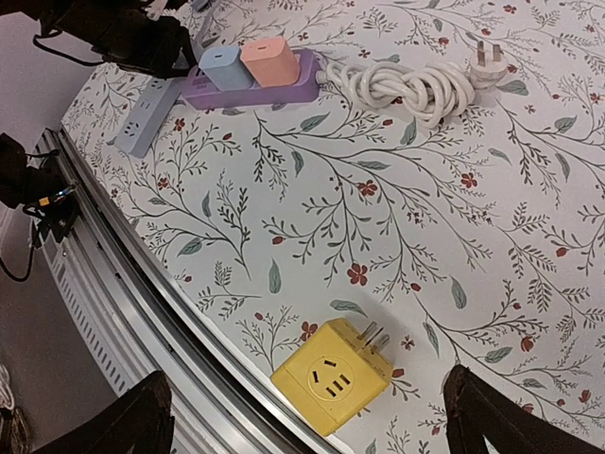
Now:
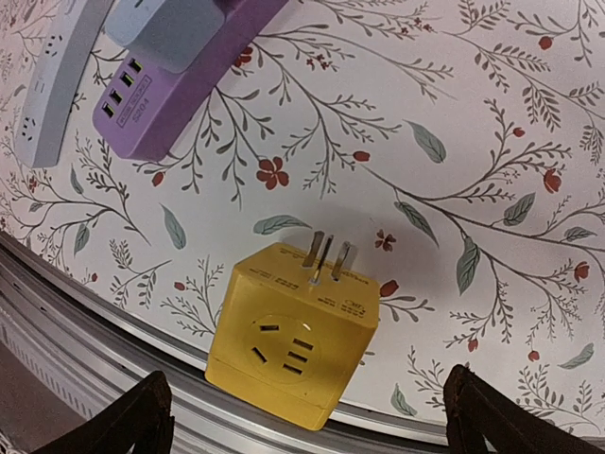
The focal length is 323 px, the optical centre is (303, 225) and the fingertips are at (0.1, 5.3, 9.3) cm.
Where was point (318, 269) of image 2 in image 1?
[366, 343]
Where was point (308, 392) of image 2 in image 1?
[333, 409]
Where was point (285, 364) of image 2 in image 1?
[327, 387]
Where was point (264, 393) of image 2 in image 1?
[305, 400]
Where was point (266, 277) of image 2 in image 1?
[340, 335]
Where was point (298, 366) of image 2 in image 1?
[335, 391]
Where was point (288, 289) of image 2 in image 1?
[350, 346]
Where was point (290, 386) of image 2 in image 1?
[324, 401]
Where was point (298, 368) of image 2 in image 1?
[334, 392]
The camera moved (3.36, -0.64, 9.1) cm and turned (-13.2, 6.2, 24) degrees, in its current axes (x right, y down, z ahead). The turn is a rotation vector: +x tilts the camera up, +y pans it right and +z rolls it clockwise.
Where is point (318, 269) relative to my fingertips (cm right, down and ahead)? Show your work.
Same point in image 1: (366, 343)
Lens distortion: too large to triangulate
Estimated depth ≈ 13.4 cm
Right of the camera = (x - centre x) × depth / focal length = (318 - 303) × 13.4 / 323 = 0.6 cm
Down from the camera = (y - centre y) × depth / focal length = (269 - 225) × 13.4 / 323 = 1.8 cm
Offset = (right, down, depth) - fingertips = (0.6, 1.8, 13.4) - (0.1, 5.3, 9.3) = (0.5, -3.5, 4.1) cm
Between the fingers? no
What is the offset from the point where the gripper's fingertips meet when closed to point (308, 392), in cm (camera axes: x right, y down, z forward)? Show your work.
Same point in image 1: (333, 409)
Lens distortion: too large to triangulate
Estimated depth ≈ 11.7 cm
Right of the camera ≈ 0.2 cm
Down from the camera ≈ 6.7 cm
Offset = (right, down, depth) - fingertips = (0.2, 6.7, 11.7) - (0.1, 5.3, 9.3) = (0.1, 1.4, 2.4) cm
Between the fingers? no
